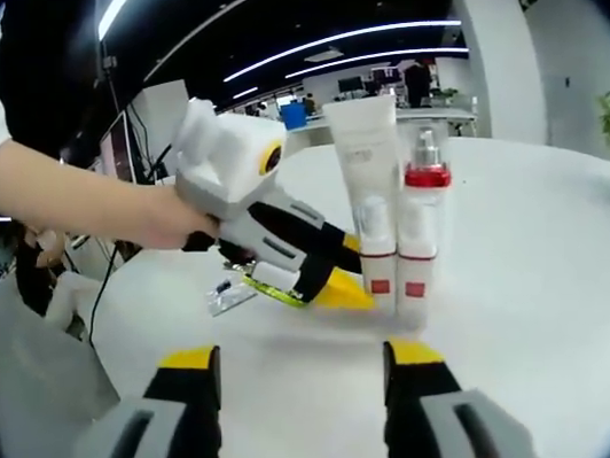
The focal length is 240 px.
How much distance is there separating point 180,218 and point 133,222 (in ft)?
0.151

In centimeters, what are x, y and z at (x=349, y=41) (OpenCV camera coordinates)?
(102.5, -432.0, 423.4)

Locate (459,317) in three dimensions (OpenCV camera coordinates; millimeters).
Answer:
(143, 80, 178)

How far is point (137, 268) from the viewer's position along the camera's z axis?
445mm

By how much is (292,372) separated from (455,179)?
1.602 feet

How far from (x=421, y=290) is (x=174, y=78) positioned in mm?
5443

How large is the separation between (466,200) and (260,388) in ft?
1.374

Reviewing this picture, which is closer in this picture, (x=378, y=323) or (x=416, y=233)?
(x=416, y=233)

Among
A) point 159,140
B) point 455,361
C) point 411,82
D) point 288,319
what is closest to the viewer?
point 455,361

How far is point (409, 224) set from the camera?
147 millimetres

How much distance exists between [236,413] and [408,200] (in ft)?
0.691

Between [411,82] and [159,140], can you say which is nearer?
[411,82]

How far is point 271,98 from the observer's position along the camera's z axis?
5.175 metres

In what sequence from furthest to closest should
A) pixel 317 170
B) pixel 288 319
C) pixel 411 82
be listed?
pixel 411 82 → pixel 317 170 → pixel 288 319

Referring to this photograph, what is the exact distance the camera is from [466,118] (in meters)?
1.731

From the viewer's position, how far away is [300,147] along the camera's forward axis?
2.800 meters

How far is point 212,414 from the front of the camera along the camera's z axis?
6.5 centimetres

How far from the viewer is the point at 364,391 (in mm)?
147

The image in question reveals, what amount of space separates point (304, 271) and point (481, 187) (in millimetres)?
431

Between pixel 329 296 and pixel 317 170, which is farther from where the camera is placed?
pixel 317 170

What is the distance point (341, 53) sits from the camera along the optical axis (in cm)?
446.7

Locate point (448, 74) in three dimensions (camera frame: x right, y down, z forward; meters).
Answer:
(3.293, -3.588, 3.919)

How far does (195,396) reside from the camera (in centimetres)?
6.1
